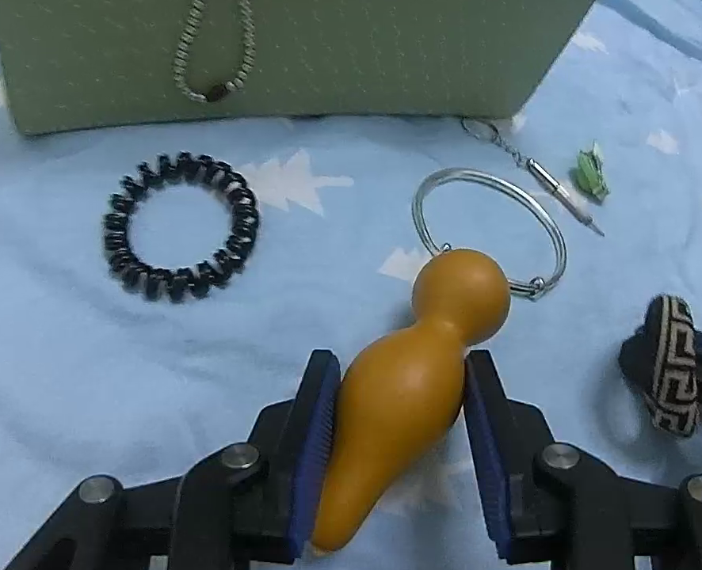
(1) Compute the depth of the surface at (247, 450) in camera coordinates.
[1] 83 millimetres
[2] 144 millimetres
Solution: 1
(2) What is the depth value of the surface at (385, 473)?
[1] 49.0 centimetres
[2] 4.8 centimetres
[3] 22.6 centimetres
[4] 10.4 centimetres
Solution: 4
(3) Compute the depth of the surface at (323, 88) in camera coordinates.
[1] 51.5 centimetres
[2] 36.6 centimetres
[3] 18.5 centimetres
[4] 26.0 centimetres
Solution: 3
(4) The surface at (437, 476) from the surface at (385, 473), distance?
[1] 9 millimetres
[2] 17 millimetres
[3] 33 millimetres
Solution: 3
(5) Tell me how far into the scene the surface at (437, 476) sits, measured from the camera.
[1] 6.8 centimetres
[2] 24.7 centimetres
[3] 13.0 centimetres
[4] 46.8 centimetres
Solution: 3
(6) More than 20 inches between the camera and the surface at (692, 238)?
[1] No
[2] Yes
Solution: 1
